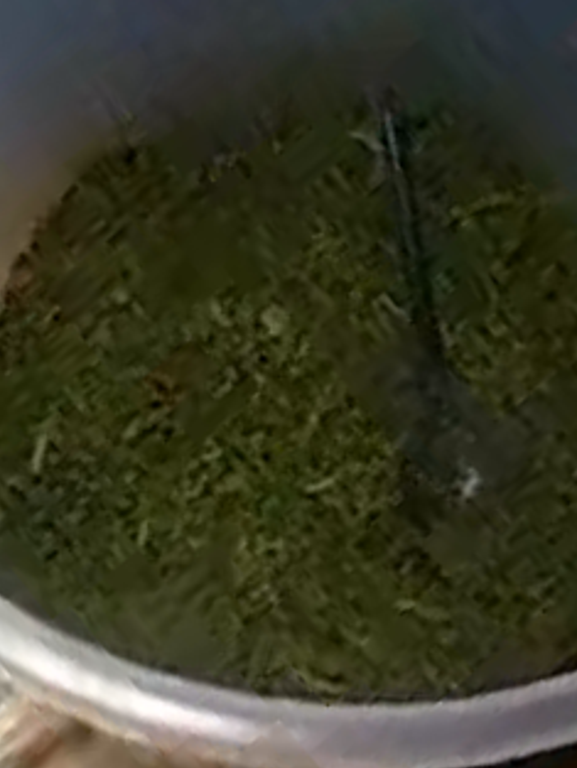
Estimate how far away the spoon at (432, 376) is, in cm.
54.9
